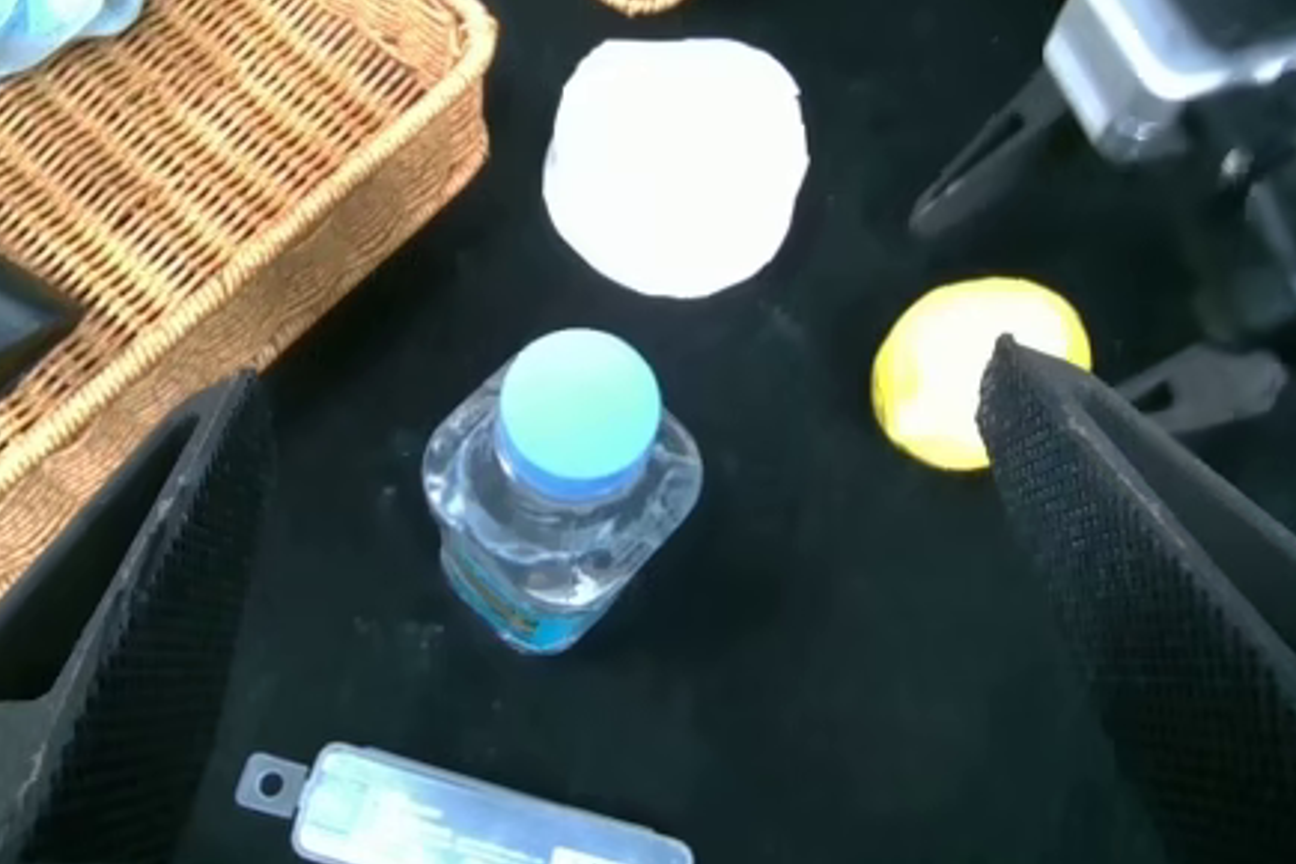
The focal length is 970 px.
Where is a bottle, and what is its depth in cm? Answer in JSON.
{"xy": [561, 472], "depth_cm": 18.3}
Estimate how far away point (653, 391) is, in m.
0.19
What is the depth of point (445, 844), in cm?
29.5
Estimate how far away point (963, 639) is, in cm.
34.1
